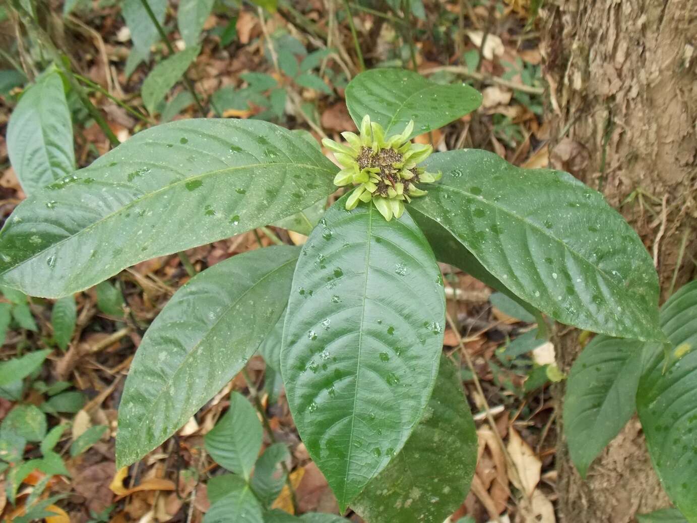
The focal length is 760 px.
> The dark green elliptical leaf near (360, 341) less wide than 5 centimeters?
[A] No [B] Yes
A
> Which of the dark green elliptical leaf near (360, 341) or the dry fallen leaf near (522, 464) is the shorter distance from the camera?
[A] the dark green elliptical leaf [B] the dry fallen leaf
A
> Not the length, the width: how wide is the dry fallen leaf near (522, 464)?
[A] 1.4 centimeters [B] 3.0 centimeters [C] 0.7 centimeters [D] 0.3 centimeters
B
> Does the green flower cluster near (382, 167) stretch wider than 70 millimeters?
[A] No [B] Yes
A
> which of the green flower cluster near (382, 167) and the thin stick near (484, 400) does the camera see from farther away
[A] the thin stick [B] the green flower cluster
A
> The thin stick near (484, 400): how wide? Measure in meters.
0.004 meters
